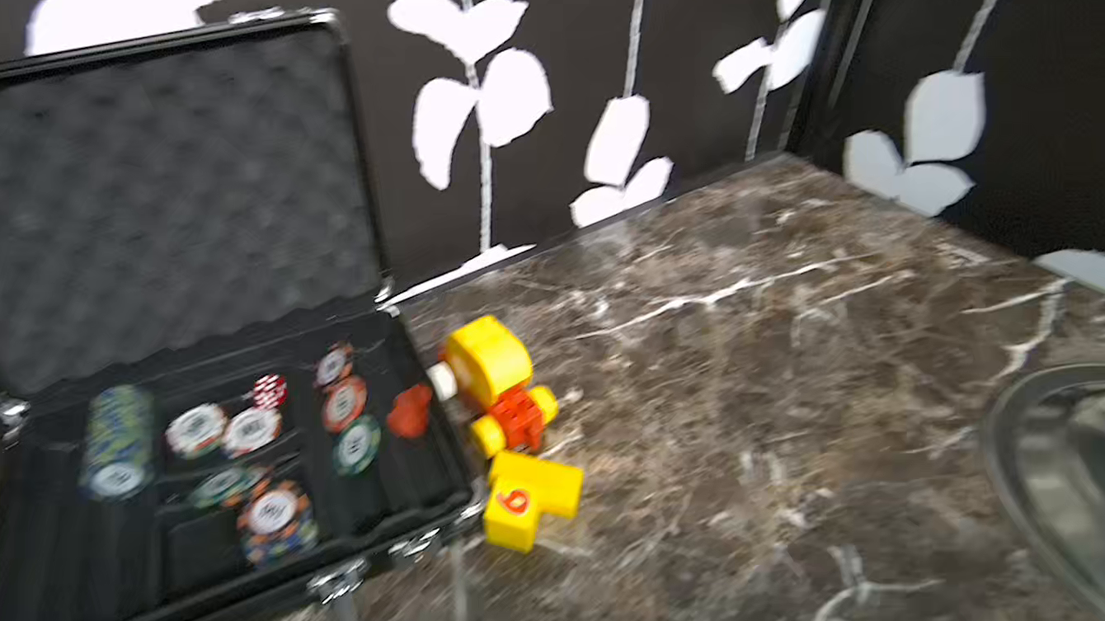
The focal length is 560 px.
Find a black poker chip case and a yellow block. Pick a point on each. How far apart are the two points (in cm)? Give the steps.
Black poker chip case: at (113, 207), depth ≈ 36.5 cm
Yellow block: at (547, 478), depth ≈ 36.6 cm
Gap across the image ≈ 33.0 cm
Depth gap = 36.6 − 36.5 = 0.1 cm
Distance = √(gap across the image² + depth gap²) = √(33.0² + 0.1²) = 33.0 cm
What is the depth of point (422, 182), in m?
0.511
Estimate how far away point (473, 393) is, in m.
0.405
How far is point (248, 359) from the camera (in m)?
0.440
